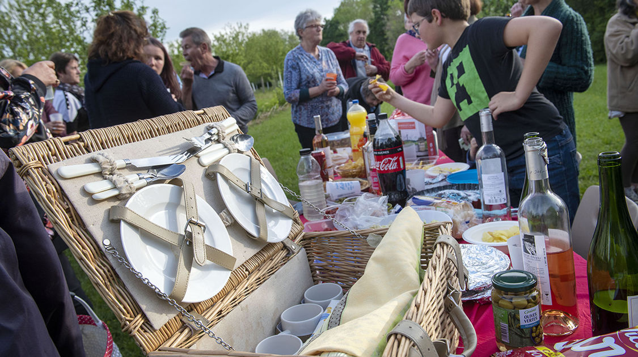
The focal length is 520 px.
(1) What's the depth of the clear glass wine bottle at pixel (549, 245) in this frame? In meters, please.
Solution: Somewhere near 0.748 m.
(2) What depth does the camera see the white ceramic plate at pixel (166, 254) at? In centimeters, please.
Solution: Somewhere near 84.9 cm.
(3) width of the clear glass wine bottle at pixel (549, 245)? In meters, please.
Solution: 0.067 m, roughly.
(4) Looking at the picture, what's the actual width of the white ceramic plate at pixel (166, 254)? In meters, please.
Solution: My estimate is 0.214 m.
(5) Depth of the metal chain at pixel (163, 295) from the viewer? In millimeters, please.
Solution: Around 782 mm.
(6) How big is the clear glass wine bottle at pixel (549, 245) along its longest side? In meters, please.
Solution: It's 0.286 m long.
